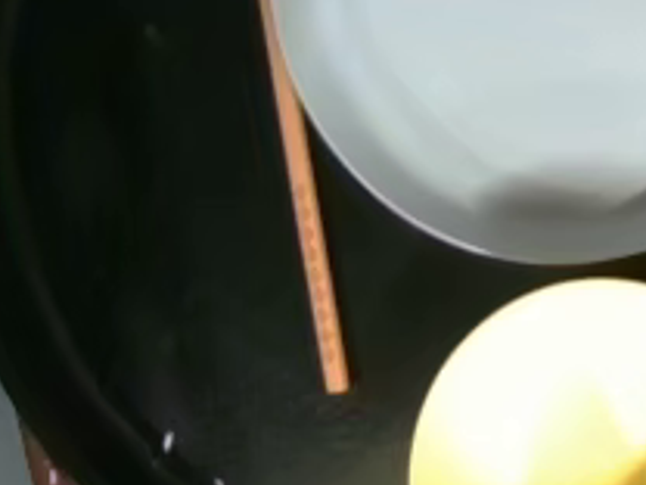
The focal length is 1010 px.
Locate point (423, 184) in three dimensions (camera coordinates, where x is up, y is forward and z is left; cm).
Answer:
(1.9, 33.6, -3.4)

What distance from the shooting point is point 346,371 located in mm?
362

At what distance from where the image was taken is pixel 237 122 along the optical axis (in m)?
0.37

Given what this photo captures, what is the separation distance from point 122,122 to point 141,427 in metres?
0.11

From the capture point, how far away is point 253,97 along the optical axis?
36.8cm

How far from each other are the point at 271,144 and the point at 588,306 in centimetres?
13.3

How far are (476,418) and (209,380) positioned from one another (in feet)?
0.39

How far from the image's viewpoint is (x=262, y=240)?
373 mm

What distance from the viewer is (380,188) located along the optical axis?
1.086 ft

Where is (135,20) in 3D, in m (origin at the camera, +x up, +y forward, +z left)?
(0.079, 0.386, 0.064)

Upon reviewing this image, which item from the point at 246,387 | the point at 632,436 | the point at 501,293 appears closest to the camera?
the point at 632,436

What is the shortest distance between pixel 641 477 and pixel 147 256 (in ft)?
0.64

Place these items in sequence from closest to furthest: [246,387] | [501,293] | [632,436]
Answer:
1. [632,436]
2. [501,293]
3. [246,387]

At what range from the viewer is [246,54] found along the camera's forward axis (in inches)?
14.45

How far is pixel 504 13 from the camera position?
0.32 metres

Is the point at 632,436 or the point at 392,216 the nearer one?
the point at 632,436

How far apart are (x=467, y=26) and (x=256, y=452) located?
17.1cm

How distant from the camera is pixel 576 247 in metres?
0.32

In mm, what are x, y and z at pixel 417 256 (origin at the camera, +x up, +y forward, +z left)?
(-5, 347, -33)

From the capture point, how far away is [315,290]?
36.2cm

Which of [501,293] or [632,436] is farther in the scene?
[501,293]

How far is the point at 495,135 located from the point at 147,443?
7.03 inches
